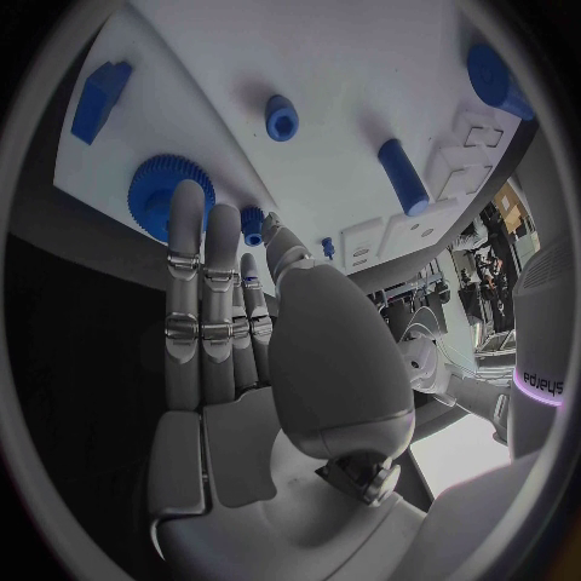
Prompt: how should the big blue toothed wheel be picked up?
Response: grip it gently by opposite sides of its rim so the teeth don't get damaged.

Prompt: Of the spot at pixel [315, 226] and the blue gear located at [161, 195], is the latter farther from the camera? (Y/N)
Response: N.

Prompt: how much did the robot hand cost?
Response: i can't tell its price from a photo.

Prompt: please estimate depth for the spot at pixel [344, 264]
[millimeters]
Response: 258 millimetres.

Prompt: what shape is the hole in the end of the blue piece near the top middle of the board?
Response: a hexagon

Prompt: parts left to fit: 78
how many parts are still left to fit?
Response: 78 parts

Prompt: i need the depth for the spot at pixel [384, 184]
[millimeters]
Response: 118 millimetres.

